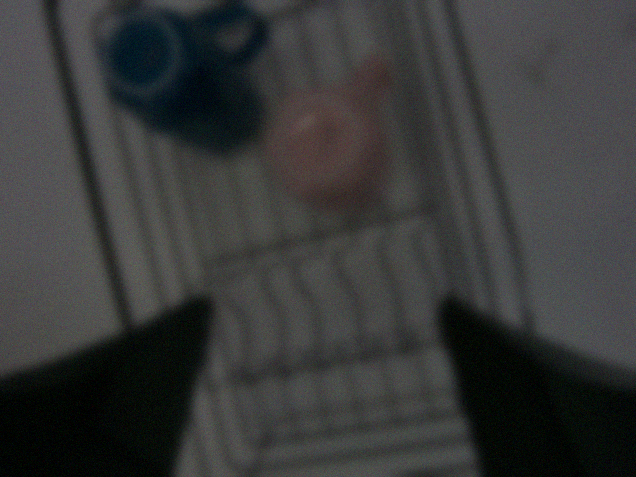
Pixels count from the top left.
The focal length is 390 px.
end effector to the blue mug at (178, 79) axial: 13.7 cm
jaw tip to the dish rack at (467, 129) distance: 24.7 cm
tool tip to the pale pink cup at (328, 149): 9.5 cm
